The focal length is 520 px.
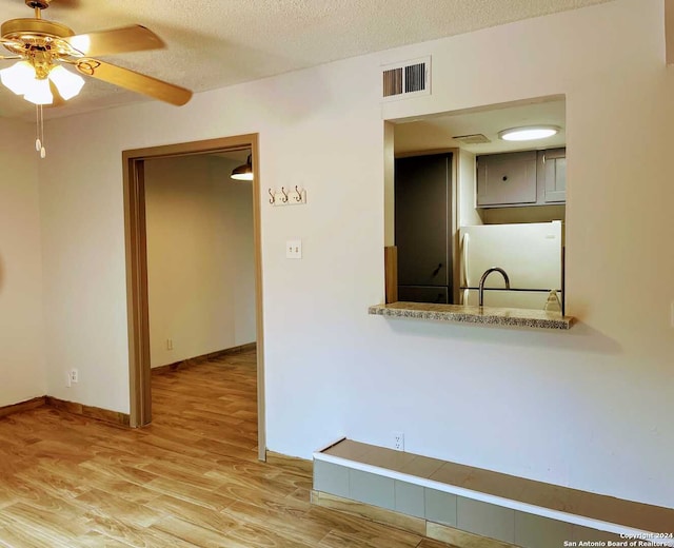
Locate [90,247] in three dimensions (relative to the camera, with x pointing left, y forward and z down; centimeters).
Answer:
(196, 413, -21)

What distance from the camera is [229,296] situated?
6.43m

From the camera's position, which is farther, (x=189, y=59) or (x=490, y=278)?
(x=490, y=278)

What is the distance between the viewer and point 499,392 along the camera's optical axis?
2576 millimetres

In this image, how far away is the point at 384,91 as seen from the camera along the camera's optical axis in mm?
2791

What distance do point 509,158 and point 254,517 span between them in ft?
12.2

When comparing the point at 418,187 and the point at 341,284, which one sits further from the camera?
the point at 418,187

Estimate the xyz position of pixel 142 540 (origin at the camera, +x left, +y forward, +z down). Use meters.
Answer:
(0.91, 2.43, 1.24)

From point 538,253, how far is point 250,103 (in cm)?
252

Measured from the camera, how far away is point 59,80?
2.05 meters

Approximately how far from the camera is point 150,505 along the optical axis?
2.76 metres

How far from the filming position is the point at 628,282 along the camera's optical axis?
2.25m

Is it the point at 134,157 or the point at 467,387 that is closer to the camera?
the point at 467,387

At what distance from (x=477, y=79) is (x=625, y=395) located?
1.62m

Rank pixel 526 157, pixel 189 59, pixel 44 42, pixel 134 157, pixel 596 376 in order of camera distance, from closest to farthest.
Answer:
pixel 44 42 → pixel 596 376 → pixel 189 59 → pixel 134 157 → pixel 526 157

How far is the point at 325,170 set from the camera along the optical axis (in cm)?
301

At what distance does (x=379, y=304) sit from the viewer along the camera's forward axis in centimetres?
287

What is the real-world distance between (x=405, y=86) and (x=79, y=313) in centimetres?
319

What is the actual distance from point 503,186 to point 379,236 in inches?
95.9

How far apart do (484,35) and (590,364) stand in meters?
1.63

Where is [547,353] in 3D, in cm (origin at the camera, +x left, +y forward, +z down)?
(-99, 244, 37)

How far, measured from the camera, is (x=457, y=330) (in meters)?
2.67

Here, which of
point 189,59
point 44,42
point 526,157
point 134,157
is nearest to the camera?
point 44,42
